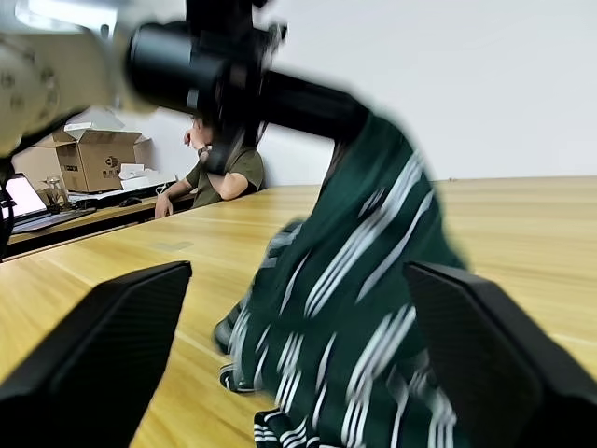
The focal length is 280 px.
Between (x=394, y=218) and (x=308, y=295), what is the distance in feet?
0.23

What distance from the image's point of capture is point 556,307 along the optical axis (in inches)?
9.84

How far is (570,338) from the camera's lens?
0.22 m

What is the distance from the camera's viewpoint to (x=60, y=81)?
0.18m

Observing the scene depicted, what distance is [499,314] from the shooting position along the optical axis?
0.06 metres

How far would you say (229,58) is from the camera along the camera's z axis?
18.2 centimetres

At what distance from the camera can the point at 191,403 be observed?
0.722ft

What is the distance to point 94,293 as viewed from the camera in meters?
0.07

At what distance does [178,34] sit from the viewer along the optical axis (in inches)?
7.31

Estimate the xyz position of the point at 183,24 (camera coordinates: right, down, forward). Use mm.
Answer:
(-78, -146, 190)

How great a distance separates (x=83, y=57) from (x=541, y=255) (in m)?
0.47

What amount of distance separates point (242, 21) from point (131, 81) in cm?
8.6

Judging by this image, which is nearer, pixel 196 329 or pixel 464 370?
pixel 464 370

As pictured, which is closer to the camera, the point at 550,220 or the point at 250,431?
the point at 250,431

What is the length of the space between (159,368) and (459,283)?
0.282ft

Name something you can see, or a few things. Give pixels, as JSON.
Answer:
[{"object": "shirt", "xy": [354, 307]}]

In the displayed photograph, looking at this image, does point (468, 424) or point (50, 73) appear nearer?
point (468, 424)

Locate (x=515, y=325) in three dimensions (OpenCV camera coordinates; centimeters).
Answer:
(4.4, 1.7, 5.8)
